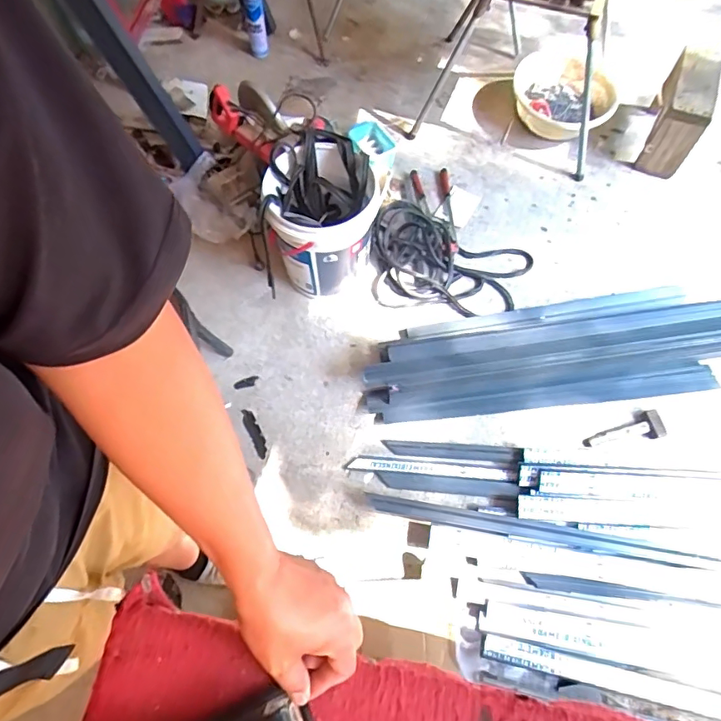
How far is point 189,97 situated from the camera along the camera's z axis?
196.5 centimetres

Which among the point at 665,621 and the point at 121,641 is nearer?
the point at 121,641

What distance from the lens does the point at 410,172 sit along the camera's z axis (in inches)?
72.10

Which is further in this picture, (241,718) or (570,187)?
(570,187)

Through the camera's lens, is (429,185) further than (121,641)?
Yes

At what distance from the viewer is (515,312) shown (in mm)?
1615

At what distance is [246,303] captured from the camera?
1.635 meters

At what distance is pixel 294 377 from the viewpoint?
1.535 m

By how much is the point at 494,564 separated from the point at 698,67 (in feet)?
6.050

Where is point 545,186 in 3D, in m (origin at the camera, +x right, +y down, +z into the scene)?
(0.674, -0.632, 1.857)

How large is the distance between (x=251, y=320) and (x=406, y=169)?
0.840m

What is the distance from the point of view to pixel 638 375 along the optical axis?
1.512 m

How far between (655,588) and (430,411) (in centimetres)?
70.8

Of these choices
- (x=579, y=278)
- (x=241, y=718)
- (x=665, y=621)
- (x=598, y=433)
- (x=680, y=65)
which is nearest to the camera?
(x=241, y=718)

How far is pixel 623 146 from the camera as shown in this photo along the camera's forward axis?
1.979 meters

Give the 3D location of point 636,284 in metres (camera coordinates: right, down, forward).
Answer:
(0.914, -0.252, 1.688)

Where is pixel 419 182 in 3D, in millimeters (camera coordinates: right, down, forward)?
(206, -624, 1791)

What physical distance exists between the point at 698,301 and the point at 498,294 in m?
0.614

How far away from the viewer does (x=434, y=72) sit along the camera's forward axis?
2.071m

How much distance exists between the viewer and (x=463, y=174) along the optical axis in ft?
6.105

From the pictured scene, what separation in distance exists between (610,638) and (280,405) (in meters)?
1.033

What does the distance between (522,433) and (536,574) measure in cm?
37.3

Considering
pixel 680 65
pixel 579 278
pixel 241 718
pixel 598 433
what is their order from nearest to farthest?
1. pixel 241 718
2. pixel 598 433
3. pixel 579 278
4. pixel 680 65
